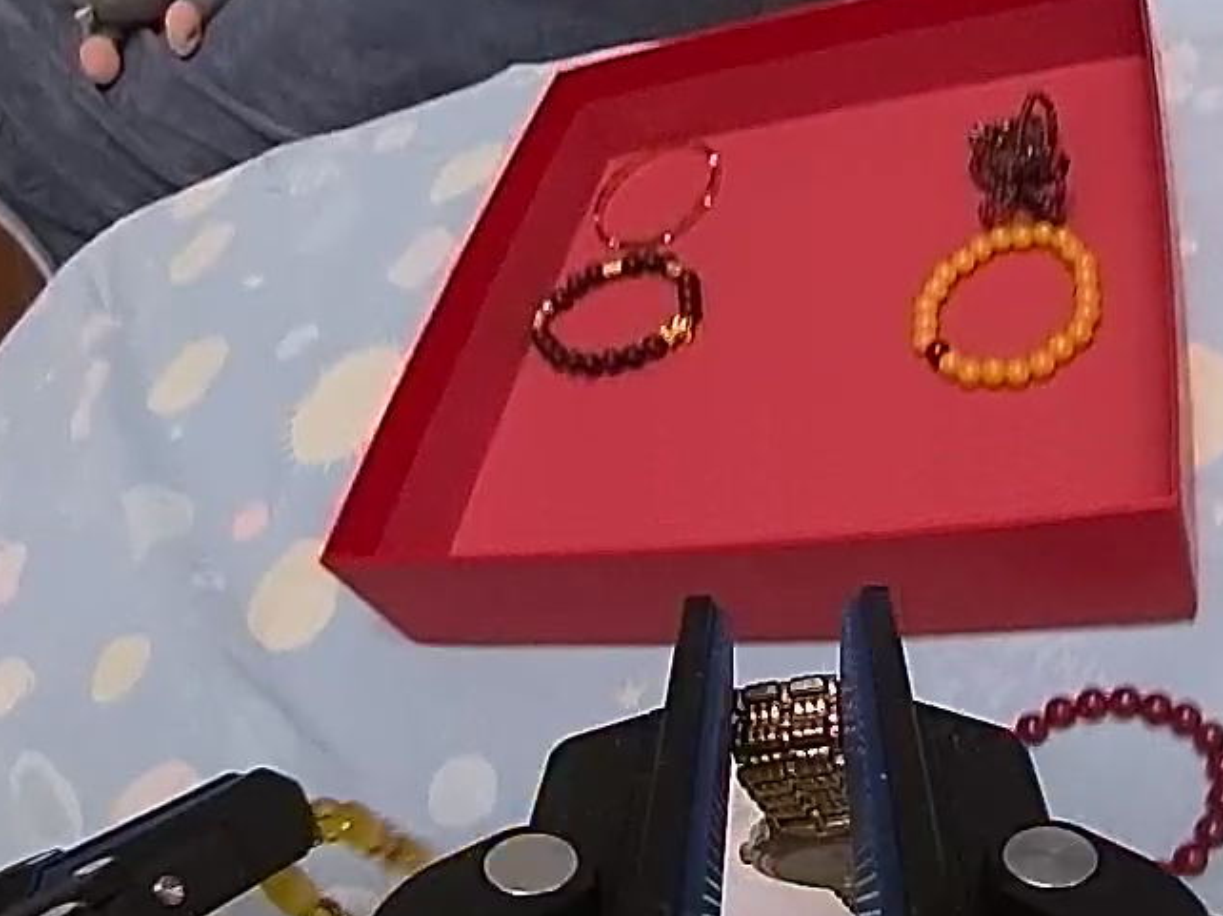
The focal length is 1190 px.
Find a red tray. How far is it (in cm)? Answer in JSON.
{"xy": [781, 577], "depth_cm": 27.7}
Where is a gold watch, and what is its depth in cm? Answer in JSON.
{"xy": [791, 749], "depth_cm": 11.6}
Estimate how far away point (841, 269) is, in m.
0.400
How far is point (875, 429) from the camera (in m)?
0.345
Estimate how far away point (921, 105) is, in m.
0.445
